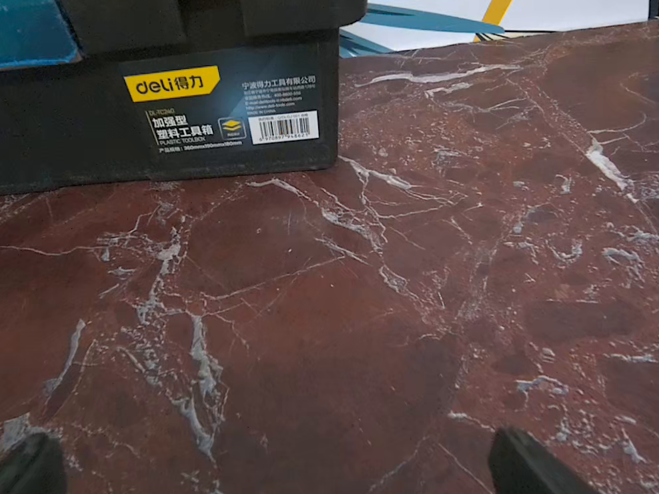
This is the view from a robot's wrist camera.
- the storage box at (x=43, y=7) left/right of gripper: left
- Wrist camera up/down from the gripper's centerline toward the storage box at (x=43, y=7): up
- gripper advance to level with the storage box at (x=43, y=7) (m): 0.165
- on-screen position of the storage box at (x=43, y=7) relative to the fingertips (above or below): above
